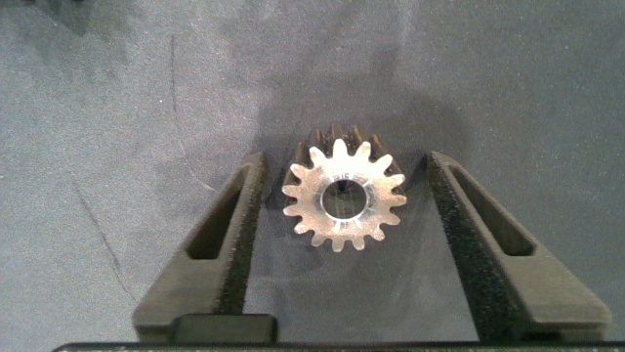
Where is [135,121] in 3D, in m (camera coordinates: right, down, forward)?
(-0.070, -0.021, 0.122)

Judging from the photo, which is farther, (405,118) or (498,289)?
(405,118)

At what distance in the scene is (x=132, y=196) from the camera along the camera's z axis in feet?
0.440

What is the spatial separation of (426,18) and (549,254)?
0.265 feet

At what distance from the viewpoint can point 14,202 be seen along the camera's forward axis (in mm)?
136

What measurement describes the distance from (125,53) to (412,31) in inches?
3.99

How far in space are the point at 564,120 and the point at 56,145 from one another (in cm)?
19.9

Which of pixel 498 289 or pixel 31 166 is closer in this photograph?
pixel 498 289

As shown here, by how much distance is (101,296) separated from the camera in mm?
156

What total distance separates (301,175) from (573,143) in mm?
108

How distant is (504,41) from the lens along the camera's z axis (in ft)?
0.357

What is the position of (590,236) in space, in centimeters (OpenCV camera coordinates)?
(12.0, 2.6, 13.9)

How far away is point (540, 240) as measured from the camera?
140 millimetres

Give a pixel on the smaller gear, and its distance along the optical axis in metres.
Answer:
[341,196], 0.109 metres

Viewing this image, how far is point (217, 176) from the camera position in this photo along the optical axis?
13.0 cm

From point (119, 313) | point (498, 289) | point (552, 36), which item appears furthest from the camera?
point (119, 313)

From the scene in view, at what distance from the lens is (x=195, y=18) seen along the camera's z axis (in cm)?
10.8

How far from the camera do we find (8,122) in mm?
123
